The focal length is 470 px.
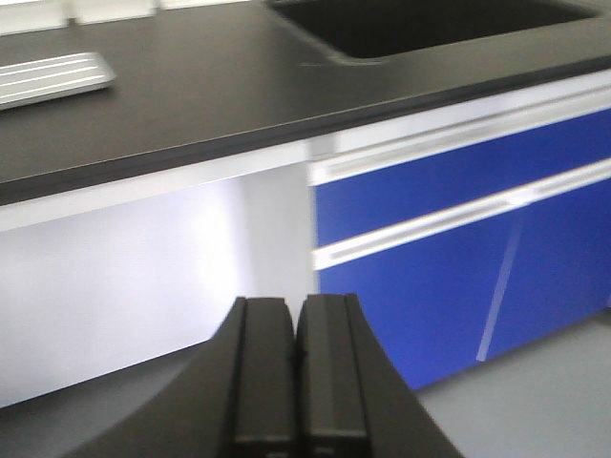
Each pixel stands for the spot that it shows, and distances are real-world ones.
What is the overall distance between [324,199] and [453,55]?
0.29 meters

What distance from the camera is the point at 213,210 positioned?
1064 mm

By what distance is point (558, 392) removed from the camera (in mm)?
1192

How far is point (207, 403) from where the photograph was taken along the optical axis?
76 millimetres

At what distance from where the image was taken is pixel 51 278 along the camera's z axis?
98.4 centimetres

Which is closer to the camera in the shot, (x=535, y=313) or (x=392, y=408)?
(x=392, y=408)

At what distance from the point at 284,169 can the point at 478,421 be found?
872 millimetres

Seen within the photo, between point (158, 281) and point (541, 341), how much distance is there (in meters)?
1.04

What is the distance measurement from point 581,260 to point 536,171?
405 millimetres

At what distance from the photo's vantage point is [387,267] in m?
0.71

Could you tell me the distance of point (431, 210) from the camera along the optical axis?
2.273 ft

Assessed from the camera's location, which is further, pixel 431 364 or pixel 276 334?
pixel 431 364

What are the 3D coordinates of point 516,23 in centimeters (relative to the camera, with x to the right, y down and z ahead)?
(44.6, -38.0, 96.1)

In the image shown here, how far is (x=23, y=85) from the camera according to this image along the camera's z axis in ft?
1.91

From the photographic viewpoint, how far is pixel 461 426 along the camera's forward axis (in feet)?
3.71

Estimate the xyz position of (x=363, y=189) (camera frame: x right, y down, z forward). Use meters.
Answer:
(0.088, -0.028, 0.619)

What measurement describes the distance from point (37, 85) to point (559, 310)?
1.15 meters

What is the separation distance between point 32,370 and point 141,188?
2.828 feet

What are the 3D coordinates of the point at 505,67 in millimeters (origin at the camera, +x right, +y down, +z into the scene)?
(277, -191, 630)

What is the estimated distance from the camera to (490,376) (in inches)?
48.32

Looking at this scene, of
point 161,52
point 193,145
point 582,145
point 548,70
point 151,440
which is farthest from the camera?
point 582,145

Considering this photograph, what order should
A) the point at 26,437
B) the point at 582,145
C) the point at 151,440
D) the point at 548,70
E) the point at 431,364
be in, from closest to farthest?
the point at 151,440
the point at 548,70
the point at 582,145
the point at 431,364
the point at 26,437

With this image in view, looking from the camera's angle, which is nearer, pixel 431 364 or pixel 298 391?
pixel 298 391
